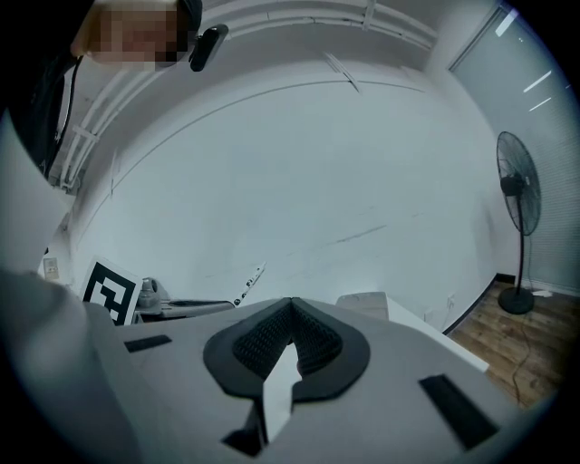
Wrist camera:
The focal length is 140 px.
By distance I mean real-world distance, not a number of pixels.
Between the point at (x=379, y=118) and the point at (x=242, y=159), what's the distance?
92.6 centimeters
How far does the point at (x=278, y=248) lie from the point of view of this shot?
66.9 centimeters
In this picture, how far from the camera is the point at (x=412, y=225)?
63.4 centimeters
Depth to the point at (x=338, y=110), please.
67.5 centimeters
